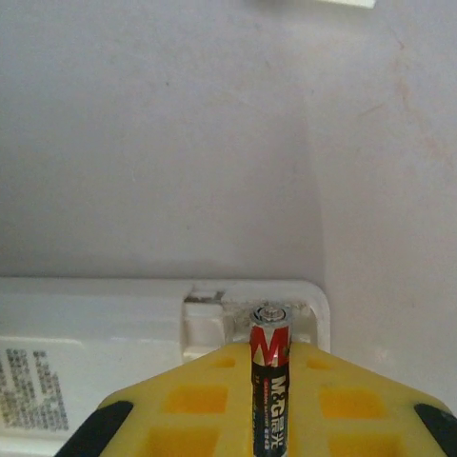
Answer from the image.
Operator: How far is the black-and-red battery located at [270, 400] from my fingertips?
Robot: 12 mm
